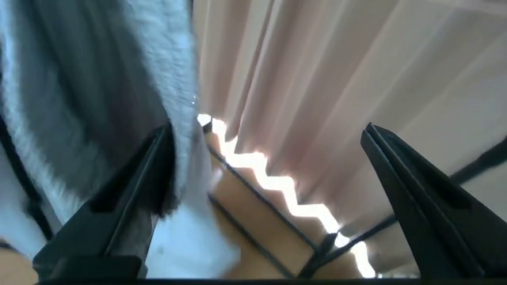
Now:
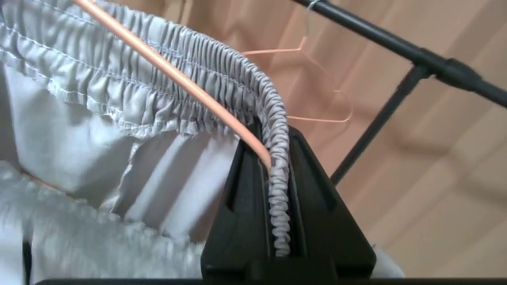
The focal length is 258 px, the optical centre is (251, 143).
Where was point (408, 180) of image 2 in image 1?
out of view
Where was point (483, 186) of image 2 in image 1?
out of view
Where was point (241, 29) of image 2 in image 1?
out of view
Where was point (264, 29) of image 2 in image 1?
out of view
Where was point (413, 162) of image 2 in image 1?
out of view
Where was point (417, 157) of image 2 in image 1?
out of view
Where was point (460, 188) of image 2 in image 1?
out of view
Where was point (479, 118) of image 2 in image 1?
out of view
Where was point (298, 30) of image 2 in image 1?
out of view
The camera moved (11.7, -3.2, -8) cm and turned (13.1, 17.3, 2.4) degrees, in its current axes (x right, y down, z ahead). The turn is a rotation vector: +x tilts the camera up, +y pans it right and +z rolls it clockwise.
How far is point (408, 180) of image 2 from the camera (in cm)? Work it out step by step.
In image 1: out of view, so can't triangulate
Depth ~ 65.8 cm
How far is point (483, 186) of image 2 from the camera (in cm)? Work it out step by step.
In image 1: out of view, so can't triangulate
Depth ~ 59.8 cm
